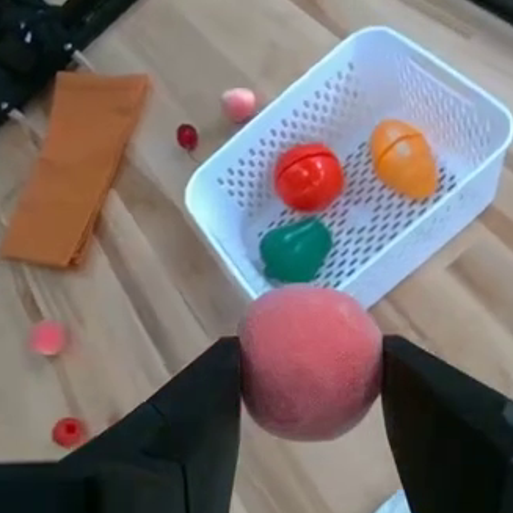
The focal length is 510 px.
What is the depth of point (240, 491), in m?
0.374
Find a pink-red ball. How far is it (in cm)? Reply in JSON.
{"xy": [309, 364], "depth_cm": 9.6}
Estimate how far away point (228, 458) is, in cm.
8.5
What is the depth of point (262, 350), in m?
0.099
